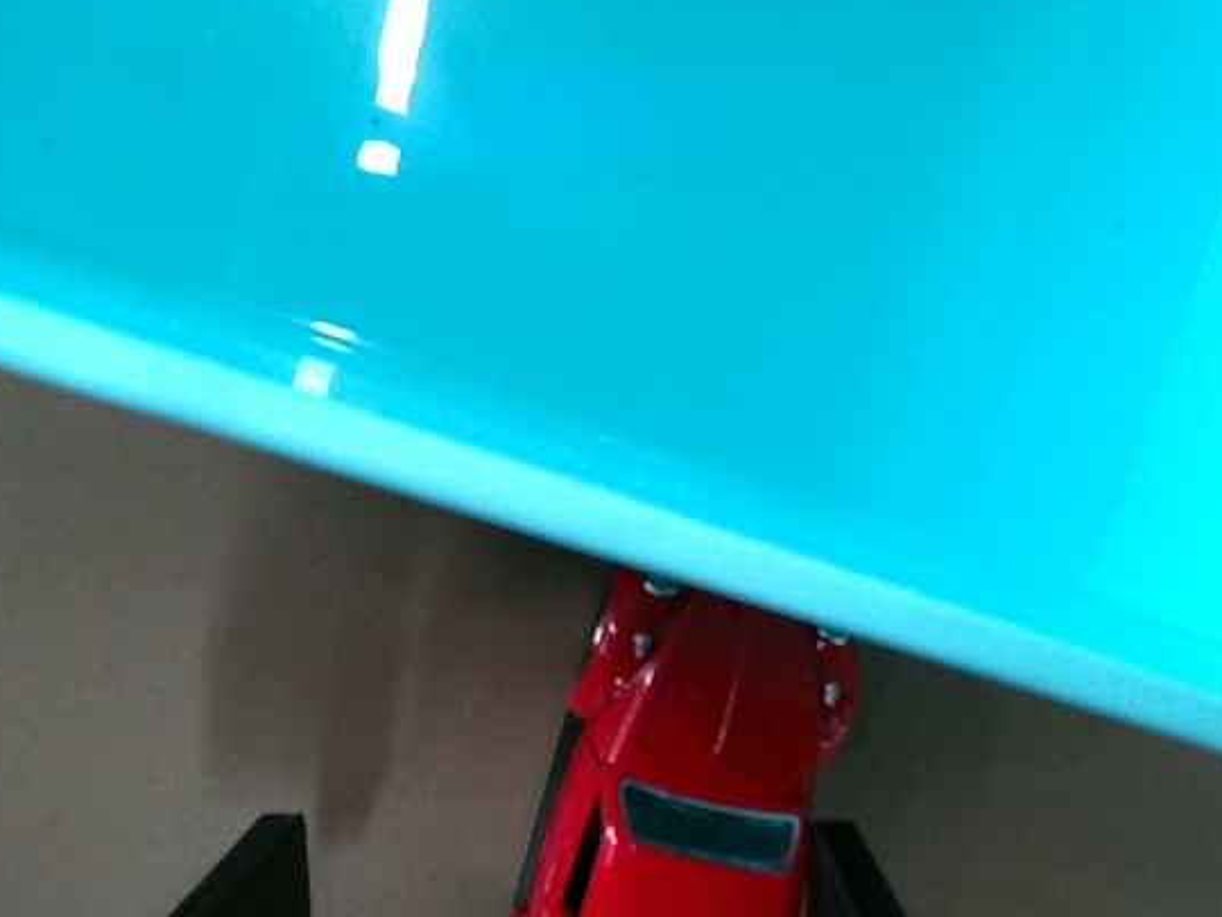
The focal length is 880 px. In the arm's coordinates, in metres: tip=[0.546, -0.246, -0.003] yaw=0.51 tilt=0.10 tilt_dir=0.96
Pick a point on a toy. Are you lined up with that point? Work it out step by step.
Toy: at (659, 886)
Going straight down, the gripper lands at: (565, 840)
Offset right in the image ≈ 0.013 m
Offset up in the image ≈ 0.007 m, ignoring height (the point only appears below the landing spot because of the viewpoint)
Image right, in the arm's axes = (cos(yaw), sin(yaw)) = (cos(0.51), sin(0.51)) = (0.873, 0.488)
Image up, in the arm's axes = (-sin(yaw), cos(yaw)) = (-0.488, 0.873)
Move = offset right × image right + offset up × image up = 0.013 × (0.873, 0.488) + 0.007 × (-0.488, 0.873) = (0.008, 0.012) m
New position = tip + move = (0.546, -0.246) + (0.008, 0.012) = (0.554, -0.234) m
Distance to move = √(0.008² + 0.012²) = 0.014 m
Lined up (within 0.02 m)? 0.014 < 0.02, so yes
